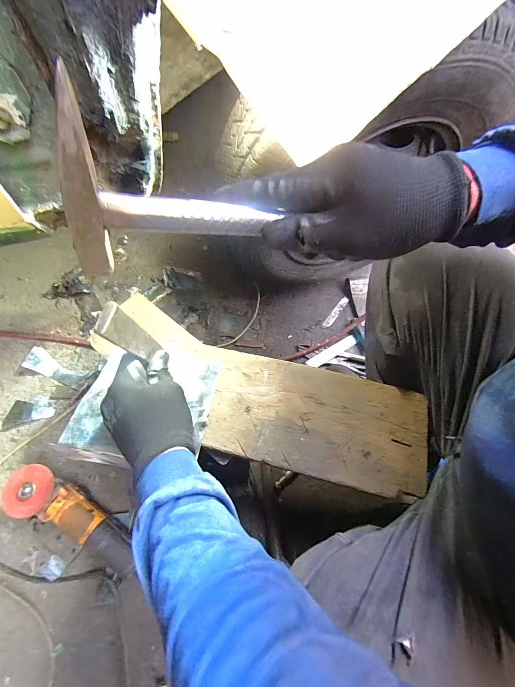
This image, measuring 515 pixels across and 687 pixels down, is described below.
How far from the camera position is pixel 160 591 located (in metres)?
0.20

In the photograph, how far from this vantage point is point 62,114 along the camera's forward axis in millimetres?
144

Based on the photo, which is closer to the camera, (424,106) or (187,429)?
(187,429)

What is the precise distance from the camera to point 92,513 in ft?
1.80

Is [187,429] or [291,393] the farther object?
[291,393]

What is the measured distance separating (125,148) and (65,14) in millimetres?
114

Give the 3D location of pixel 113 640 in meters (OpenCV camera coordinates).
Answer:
(-0.262, 0.542, 0.516)

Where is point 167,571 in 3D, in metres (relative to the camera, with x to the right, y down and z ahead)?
(-0.065, 0.164, 0.204)

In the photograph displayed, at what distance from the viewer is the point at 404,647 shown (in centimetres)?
21.1

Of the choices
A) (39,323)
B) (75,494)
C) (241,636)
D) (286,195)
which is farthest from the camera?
(39,323)

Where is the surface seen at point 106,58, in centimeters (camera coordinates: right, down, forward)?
(-13.4, -25.3, 25.1)

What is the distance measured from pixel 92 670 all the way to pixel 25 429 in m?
0.47

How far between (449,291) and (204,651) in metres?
0.42

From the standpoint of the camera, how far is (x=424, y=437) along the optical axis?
1.374 ft

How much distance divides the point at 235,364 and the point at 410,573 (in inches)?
12.21

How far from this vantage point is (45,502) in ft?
1.74

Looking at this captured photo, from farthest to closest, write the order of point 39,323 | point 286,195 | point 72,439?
point 39,323 → point 72,439 → point 286,195

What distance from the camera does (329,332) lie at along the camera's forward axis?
808 millimetres

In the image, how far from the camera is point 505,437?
0.859 feet

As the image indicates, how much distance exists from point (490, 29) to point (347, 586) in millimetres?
610

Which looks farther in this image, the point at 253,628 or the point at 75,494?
the point at 75,494

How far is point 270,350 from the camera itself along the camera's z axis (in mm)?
773

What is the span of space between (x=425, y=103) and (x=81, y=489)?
87.1cm
